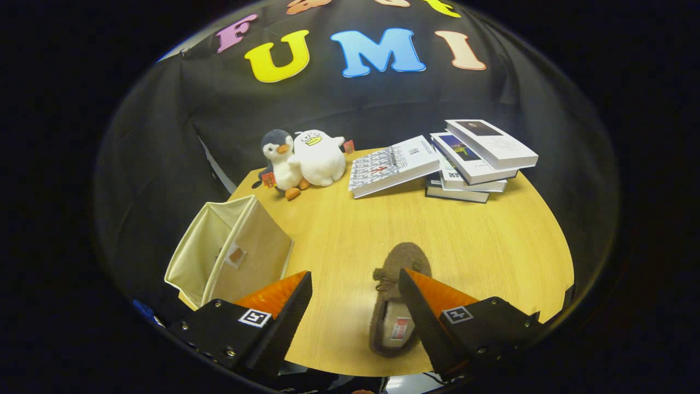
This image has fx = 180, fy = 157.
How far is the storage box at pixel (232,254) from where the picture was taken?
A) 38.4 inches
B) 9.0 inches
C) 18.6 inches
B
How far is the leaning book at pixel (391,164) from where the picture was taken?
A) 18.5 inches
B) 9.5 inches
A
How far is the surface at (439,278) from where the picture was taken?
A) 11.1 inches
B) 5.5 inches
A
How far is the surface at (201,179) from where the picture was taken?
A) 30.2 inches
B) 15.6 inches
A
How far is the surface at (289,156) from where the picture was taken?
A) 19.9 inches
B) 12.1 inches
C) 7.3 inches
A
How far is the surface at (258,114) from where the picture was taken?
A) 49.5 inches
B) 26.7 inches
B
